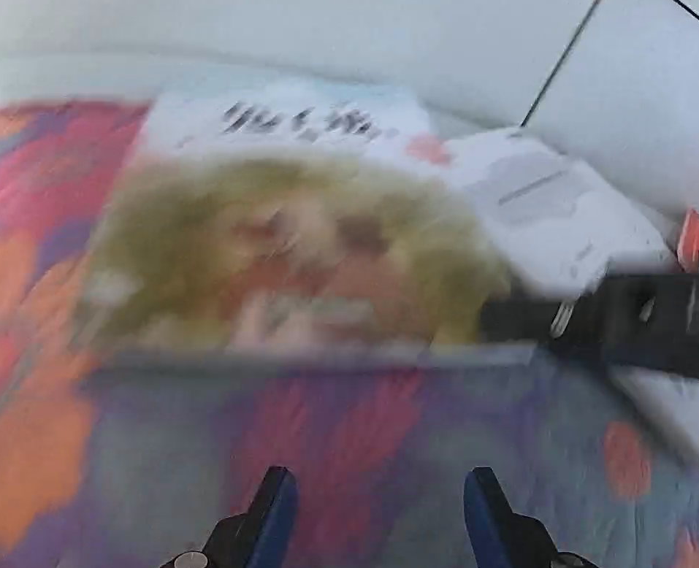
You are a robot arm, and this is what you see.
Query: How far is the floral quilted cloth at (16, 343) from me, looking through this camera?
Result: 12.4 centimeters.
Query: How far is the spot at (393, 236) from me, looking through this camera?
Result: 19.0 centimeters.
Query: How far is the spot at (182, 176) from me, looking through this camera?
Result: 18.8 centimeters.
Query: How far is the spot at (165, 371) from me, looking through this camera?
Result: 13.4 centimeters.
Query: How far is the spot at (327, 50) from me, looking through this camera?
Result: 30.0 centimeters.
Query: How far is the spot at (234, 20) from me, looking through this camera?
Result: 28.4 centimeters.
